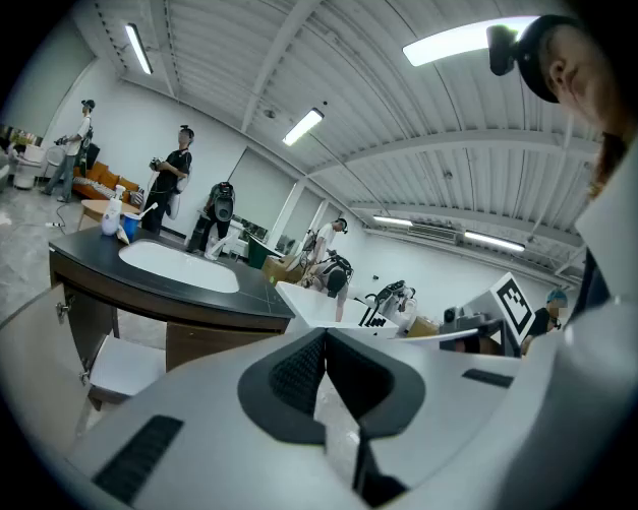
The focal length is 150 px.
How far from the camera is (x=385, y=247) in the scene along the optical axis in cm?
501.1

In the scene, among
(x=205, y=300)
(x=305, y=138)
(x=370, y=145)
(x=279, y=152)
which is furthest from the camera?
(x=279, y=152)

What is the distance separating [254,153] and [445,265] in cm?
572.0

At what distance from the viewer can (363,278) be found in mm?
5375

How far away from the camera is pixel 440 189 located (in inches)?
87.97

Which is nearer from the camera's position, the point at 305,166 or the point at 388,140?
the point at 388,140

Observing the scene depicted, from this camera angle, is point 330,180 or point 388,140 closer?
point 388,140

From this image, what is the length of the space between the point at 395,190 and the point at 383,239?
91.97 inches

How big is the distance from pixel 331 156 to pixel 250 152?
6.614ft

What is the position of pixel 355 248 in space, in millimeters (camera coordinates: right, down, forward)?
(1395, -252, 5757)

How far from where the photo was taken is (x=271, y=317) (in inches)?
19.04

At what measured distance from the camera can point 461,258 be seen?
314.0 centimetres

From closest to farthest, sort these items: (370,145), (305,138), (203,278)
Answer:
(203,278)
(370,145)
(305,138)

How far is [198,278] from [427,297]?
4.692m

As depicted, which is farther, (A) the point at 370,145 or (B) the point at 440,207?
(B) the point at 440,207

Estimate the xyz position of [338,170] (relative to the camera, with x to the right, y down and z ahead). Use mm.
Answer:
(452, -1998, 3320)

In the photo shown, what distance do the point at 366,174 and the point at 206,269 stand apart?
339.3 centimetres

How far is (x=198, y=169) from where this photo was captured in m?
2.618

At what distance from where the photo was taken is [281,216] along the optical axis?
4089mm

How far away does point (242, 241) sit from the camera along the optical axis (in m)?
3.475

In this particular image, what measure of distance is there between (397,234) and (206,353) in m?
5.013

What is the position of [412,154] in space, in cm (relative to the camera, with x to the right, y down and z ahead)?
(142.1, -152.5, 187.4)

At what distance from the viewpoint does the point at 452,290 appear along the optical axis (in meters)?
3.136
